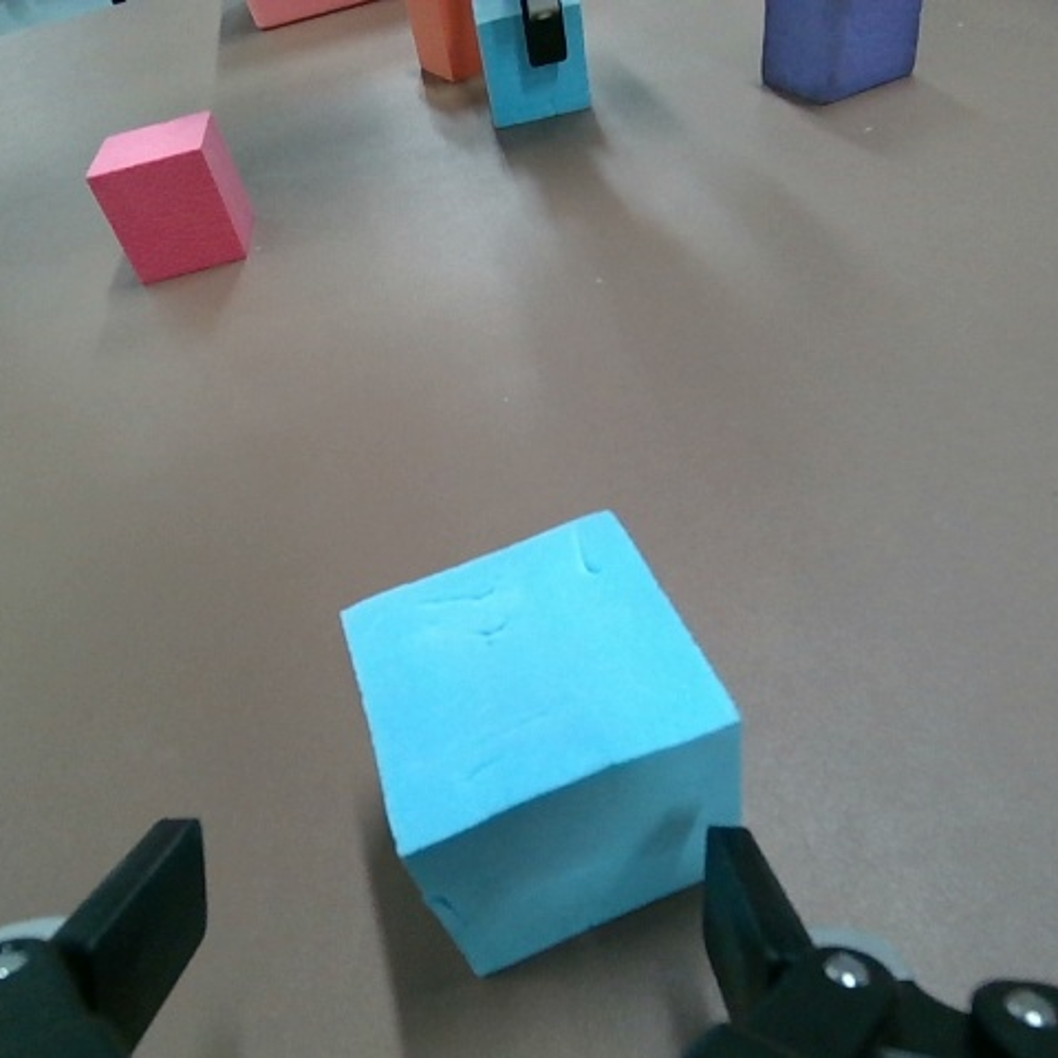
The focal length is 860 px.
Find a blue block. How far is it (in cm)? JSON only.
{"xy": [829, 49], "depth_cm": 43.0}
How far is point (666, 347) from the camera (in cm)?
32.1
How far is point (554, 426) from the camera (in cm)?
30.0
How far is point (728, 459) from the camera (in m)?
0.27
